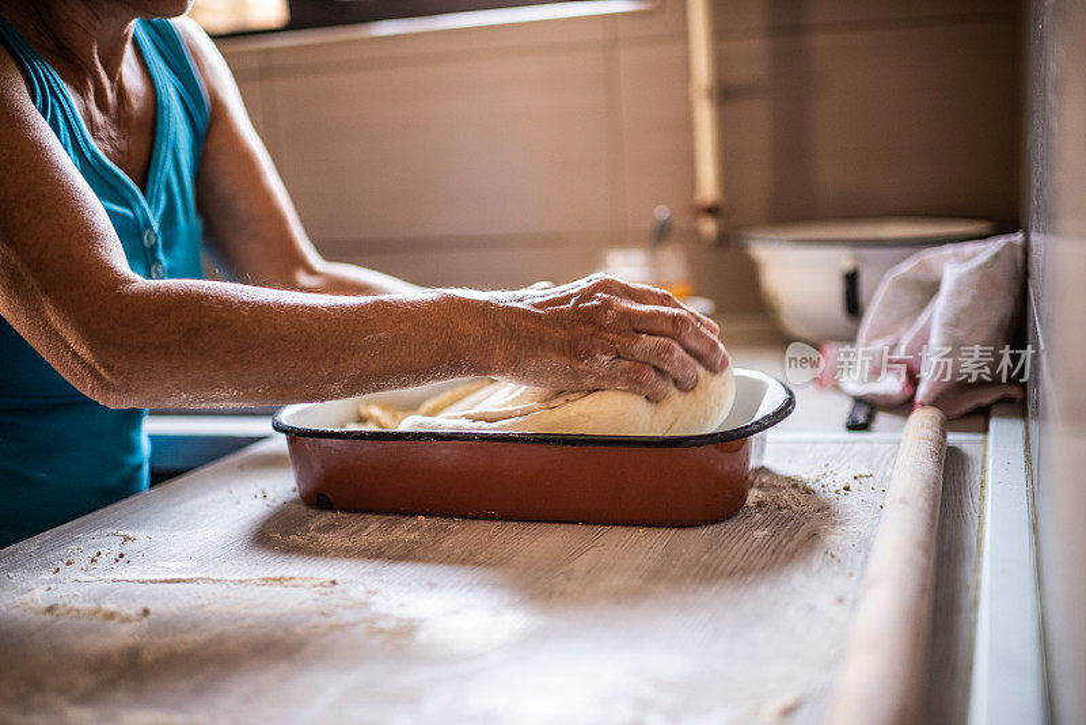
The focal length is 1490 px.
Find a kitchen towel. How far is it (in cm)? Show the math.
Position in the image: (940, 330)
Edges: (847, 393), (1024, 276)
Apparent size = sqrt((1024 - 847)**2 + (393 - 276)**2) = 212 px
Real size ~ 19.3 cm
Depth = focal length * real size / apparent size = 1490 * 19.3 / 212 = 135.6 cm
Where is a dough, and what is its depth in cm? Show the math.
Position in the image: (577, 409)
Edges: (398, 422), (729, 406)
Apparent size = sqrt((729 - 398)**2 + (422 - 406)**2) = 331 px
Real size ~ 24.5 cm
Depth = focal length * real size / apparent size = 1490 * 24.5 / 331 = 110.3 cm
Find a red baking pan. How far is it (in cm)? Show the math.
Position in the image: (530, 466)
Edges: (293, 466), (758, 462)
Apparent size = sqrt((758 - 293)**2 + (466 - 462)**2) = 465 px
Real size ~ 33.8 cm
Depth = focal length * real size / apparent size = 1490 * 33.8 / 465 = 108.3 cm
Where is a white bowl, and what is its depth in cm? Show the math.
Position in the image: (838, 266)
Edges: (762, 291), (990, 223)
Apparent size = sqrt((990 - 762)**2 + (291 - 223)**2) = 238 px
Real size ~ 25.4 cm
Depth = focal length * real size / apparent size = 1490 * 25.4 / 238 = 159.0 cm
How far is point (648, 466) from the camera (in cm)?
105.5
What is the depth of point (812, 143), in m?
1.880
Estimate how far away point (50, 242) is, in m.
1.033
